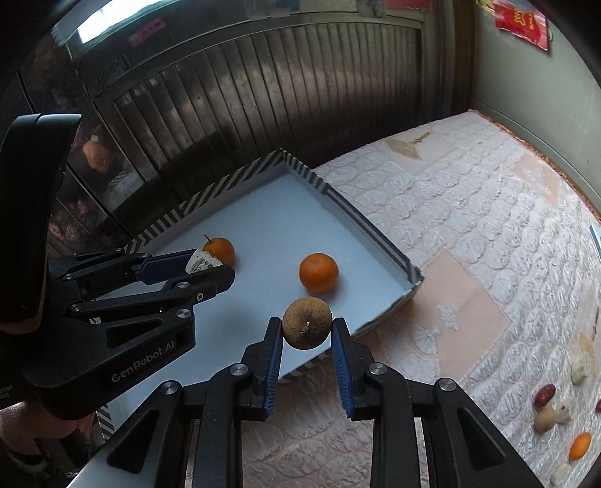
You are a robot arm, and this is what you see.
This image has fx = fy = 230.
### What distance separates pixel (356, 315) from the camera?
179 mm

### What distance separates pixel (378, 262) from the camera?
199 mm

### What distance separates pixel (152, 163) from the camera?
249 mm

### What distance separates pixel (378, 221) from the camera?
224 mm

### What distance separates pixel (448, 191) from the camera?
230 mm

### What distance separates pixel (284, 97) from the camera?
293 mm

### Report the depth value at pixel (201, 210).
264 mm

### Calculate the distance from pixel (378, 221) to pixel (448, 191).
110 mm

